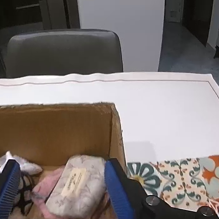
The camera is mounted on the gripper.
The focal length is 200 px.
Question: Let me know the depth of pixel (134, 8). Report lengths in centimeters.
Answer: about 118.1 cm

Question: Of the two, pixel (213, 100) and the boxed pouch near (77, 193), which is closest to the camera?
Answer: the boxed pouch near (77, 193)

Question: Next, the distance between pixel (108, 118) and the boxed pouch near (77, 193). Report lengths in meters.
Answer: about 0.107 m

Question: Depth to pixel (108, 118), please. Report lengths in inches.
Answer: about 10.0 in

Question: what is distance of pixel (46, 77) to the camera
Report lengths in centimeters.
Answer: about 54.6 cm

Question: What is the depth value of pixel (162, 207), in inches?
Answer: about 3.1 in

